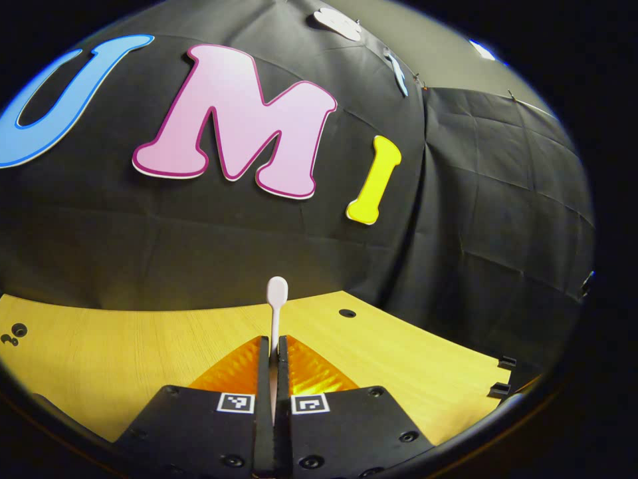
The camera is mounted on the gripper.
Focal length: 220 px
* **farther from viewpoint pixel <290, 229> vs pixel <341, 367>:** Pixel <290, 229>
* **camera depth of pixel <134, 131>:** 0.178 metres
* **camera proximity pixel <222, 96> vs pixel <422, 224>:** Pixel <222, 96>
